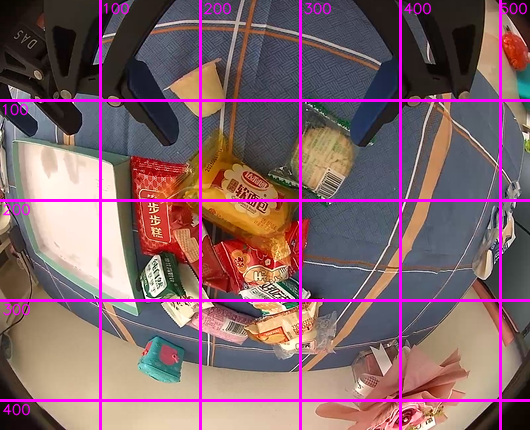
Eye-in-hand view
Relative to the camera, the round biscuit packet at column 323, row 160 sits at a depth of 152 mm.
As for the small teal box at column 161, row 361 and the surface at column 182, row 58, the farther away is the small teal box at column 161, row 361.
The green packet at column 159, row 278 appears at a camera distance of 178 mm.
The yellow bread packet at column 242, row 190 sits 132 mm from the camera.
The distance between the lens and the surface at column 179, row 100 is 147 mm.
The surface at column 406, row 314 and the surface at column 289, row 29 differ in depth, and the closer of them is the surface at column 289, row 29.
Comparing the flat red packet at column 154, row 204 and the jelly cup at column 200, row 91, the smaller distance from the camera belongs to the jelly cup.
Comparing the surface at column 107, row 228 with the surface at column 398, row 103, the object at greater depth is the surface at column 107, row 228.
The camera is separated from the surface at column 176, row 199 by 172 mm.
